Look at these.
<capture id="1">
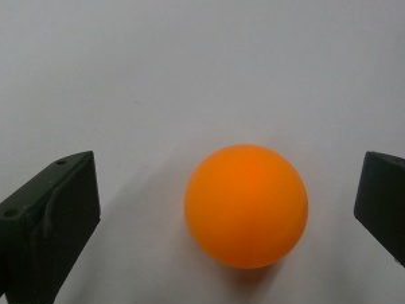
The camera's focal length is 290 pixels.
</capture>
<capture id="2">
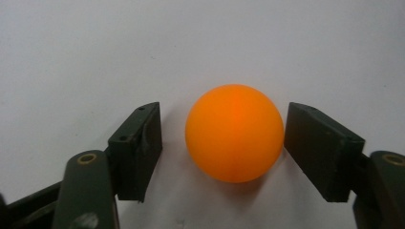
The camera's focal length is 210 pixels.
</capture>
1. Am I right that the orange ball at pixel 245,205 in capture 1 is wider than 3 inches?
No
